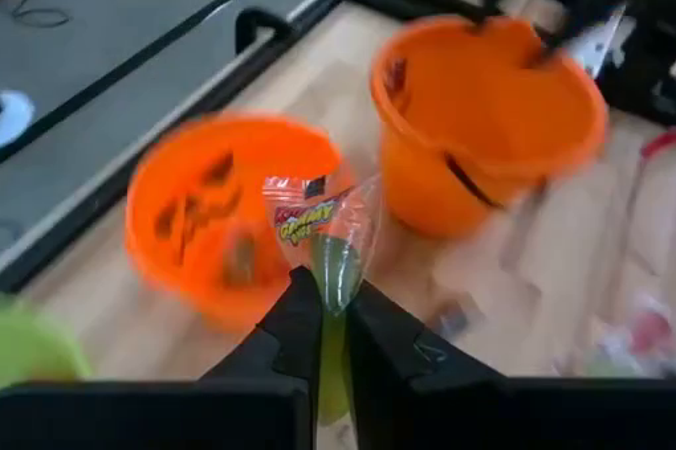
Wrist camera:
Operator: width of the orange bucket at x=496, y=123?
Robot: 15.9 cm
